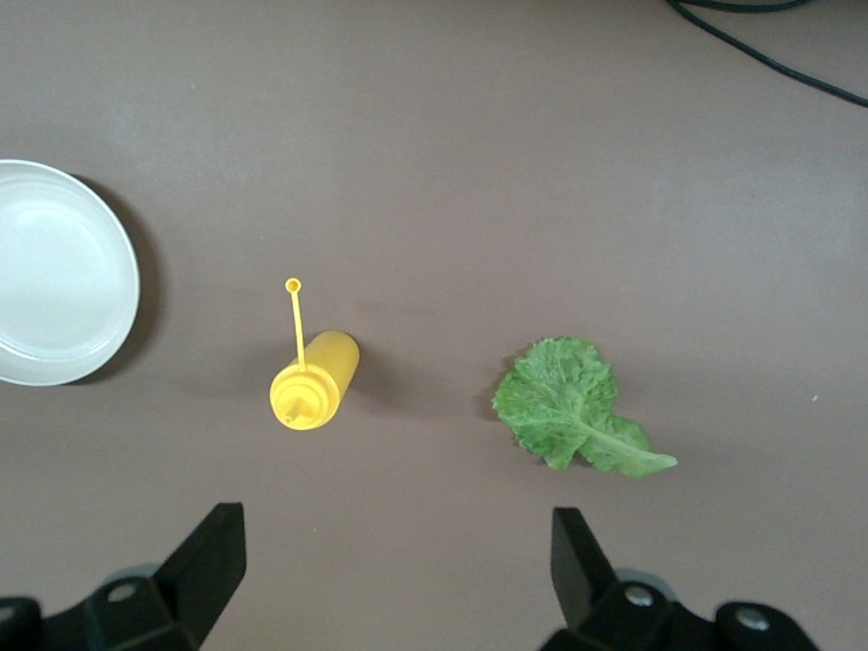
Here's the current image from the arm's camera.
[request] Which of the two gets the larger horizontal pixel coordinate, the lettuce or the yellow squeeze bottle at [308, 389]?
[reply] the lettuce
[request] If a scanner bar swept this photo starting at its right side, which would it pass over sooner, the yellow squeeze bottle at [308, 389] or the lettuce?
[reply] the lettuce
